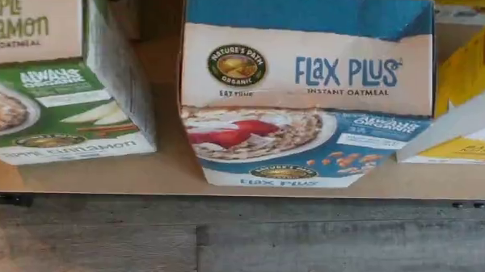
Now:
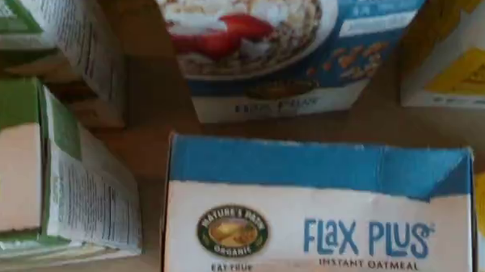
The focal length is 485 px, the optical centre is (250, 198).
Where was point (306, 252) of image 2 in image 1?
[297, 83]
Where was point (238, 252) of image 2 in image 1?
[241, 82]
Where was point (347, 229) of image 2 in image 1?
[331, 65]
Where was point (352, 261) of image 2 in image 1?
[334, 90]
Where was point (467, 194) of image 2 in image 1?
[429, 34]
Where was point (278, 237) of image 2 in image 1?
[274, 71]
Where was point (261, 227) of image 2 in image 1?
[260, 63]
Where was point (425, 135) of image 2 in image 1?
hidden
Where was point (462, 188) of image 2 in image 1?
[426, 30]
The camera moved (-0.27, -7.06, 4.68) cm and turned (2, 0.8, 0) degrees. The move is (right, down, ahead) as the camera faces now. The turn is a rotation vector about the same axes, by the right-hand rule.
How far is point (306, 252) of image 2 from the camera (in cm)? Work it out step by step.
Same point in image 1: (297, 83)
Lens distortion: small
Corrected for the turn = (297, 83) rotated by (-2, -0.8, 0) degrees = (290, 101)
Disparity in y = 101 - 252 = -151 px
Pixels from centre = 101 - 198 = -97 px
Depth = (focal length × move down - pixels from centre × move ahead) / disparity = (485 × (-7.06) - (-97) × 4.68) / (-151) = (-3424.1 - (-453.96)) / (-151) = -2970.14 / (-151) = 19.7 cm
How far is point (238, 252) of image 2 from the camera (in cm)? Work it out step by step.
Same point in image 1: (241, 82)
Lens distortion: small
Corrected for the turn = (241, 82) rotated by (-2, -0.8, 0) degrees = (234, 100)
Disparity in y = 100 - 252 = -152 px
Pixels from centre = 100 - 198 = -98 px
Depth = (focal length × move down - pixels from centre × move ahead) / disparity = (485 × (-7.06) - (-98) × 4.68) / (-152) = (-3424.1 - (-458.64)) / (-152) = -2965.46 / (-152) = 19.5 cm
